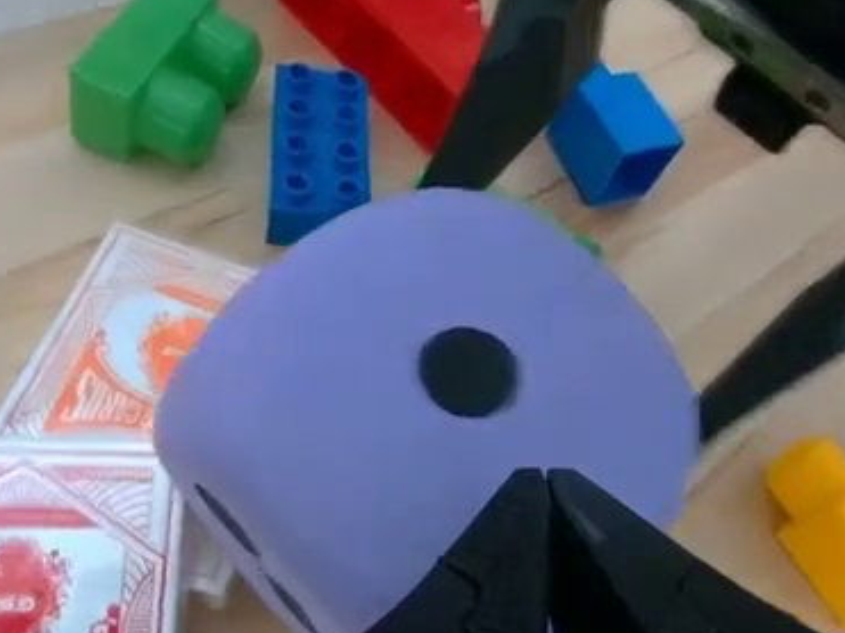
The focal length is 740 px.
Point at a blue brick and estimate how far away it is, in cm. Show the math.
Position in the image: (322, 99)
Edge pixels: (271, 153), (366, 158)
Size in pixels = sqrt((366 - 271)**2 + (158 - 153)**2) = 95 px
Real size ~ 3.0 cm
Distance = focal length * real size / size in pixels = 740 * 3.0 / 95 = 23.4 cm
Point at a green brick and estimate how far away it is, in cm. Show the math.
Position in the image: (165, 69)
Edge pixels: (101, 151), (227, 16)
Size in pixels = sqrt((227 - 101)**2 + (151 - 16)**2) = 185 px
Real size ~ 6.1 cm
Distance = focal length * real size / size in pixels = 740 * 6.1 / 185 = 24.4 cm
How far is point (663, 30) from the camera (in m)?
0.369
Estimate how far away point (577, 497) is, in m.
0.092
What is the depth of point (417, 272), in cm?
12.7
